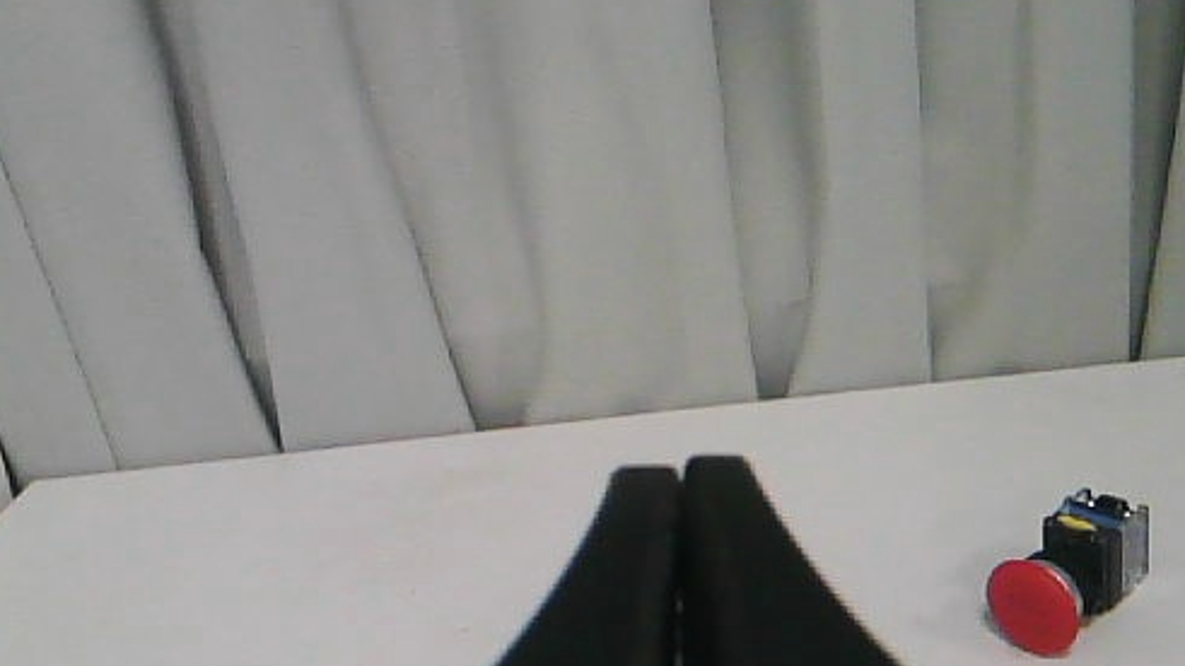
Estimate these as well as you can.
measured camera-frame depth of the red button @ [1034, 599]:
45.9 centimetres
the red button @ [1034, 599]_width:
3.6 centimetres
